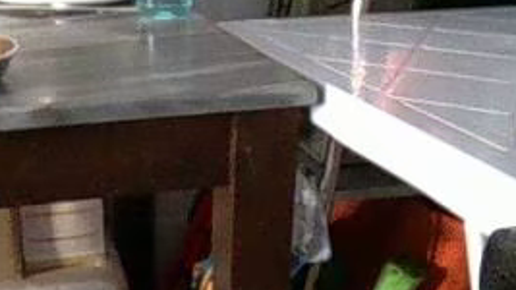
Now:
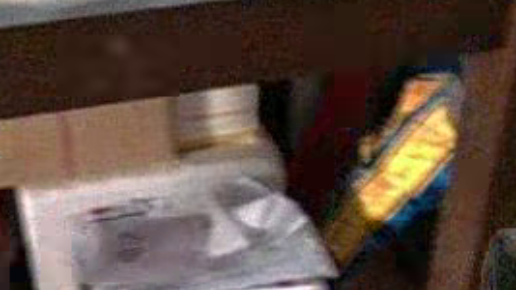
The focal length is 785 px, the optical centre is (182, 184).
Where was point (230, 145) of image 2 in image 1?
[78, 268]
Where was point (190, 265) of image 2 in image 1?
out of view
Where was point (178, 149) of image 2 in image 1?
[25, 270]
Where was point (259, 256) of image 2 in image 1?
out of view
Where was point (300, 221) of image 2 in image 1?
out of view
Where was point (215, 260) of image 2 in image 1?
out of view
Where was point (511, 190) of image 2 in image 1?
out of view
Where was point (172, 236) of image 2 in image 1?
out of view
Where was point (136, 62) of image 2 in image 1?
out of view
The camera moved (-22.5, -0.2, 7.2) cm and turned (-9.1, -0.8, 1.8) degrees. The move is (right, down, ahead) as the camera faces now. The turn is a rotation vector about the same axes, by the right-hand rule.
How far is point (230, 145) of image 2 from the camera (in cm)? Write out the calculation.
Match in image 1: (78, 268)
Lens distortion: small
Without the rotation = (78, 268) rotated by (9.1, 0.8, -1.8) degrees = (90, 146)
Parallax in x = 90 - 230 = -140 px
Pixels from centre = 90 - 182 = -92 px
Depth = (focal length * move right - pixels from centre * move ahead) / parallax = (785 * (-22.5) - (-92) * 7.2) / (-140) = (-17662.5 - (-662.4)) / (-140) = -17000.1 / (-140) = 121.4 cm
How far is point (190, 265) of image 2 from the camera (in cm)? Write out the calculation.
Match in image 1: out of view, so can't triangulate
Estimated depth ~ 101.0 cm
